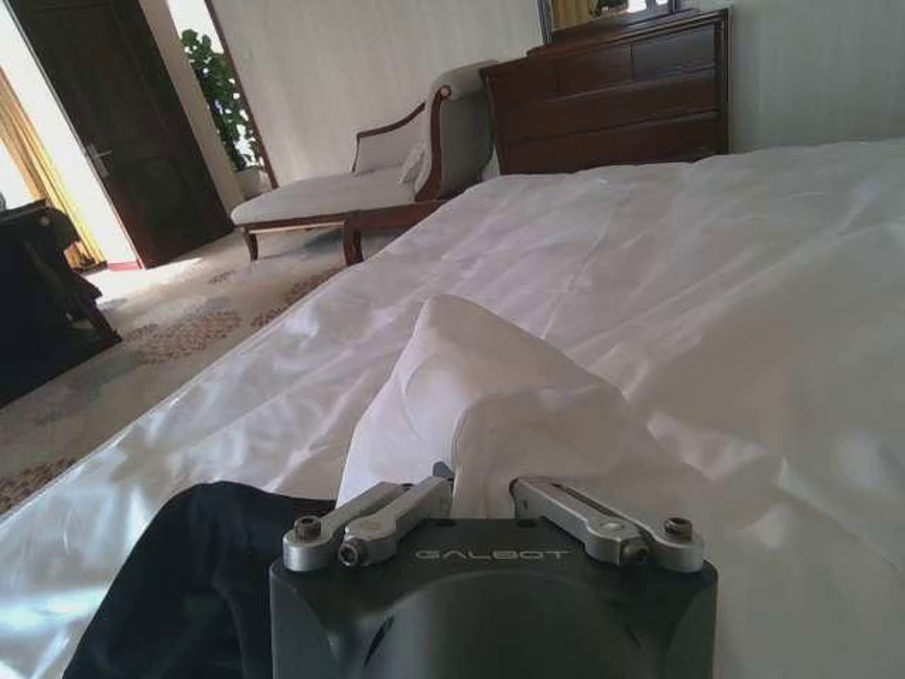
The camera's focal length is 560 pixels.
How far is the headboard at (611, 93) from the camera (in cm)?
260.3
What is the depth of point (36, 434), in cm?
222.3
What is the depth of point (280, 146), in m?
4.142
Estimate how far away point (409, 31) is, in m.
3.319
